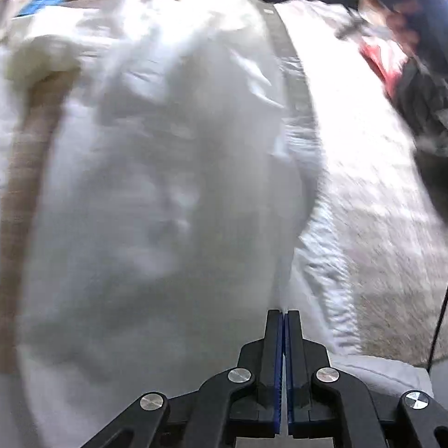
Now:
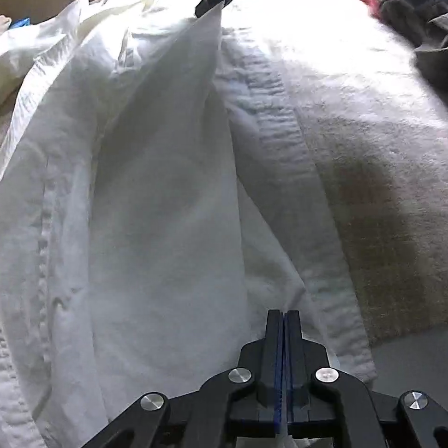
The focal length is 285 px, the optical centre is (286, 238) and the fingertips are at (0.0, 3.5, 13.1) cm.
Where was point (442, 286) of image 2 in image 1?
[410, 343]
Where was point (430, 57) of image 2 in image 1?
[428, 154]
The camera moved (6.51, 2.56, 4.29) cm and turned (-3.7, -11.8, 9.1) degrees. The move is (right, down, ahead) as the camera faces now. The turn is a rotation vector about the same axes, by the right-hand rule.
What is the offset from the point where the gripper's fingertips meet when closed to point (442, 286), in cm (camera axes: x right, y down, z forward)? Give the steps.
Same point in image 1: (410, 343)
Lens distortion: too large to triangulate
Depth by eye ~ 13.5 cm
Right of the camera ~ 8.3 cm
Down from the camera ~ 2.6 cm
Offset = (right, down, depth) - fingertips = (8.3, 2.6, 13.5) - (0.0, 3.5, 13.1) = (8.3, -0.9, 0.4) cm
Is that point where the fingertips would close? no
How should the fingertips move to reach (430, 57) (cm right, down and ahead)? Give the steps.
Same point in image 1: (428, 154)
Lens distortion: too large to triangulate
Depth by eye ~ 20.2 cm
Right of the camera ~ 13.4 cm
Down from the camera ~ -16.9 cm
Offset = (right, down, depth) - fingertips = (13.4, -16.9, 20.2) - (0.0, 3.5, 13.1) = (13.4, -20.4, 7.1) cm
Is that point where the fingertips would close? no
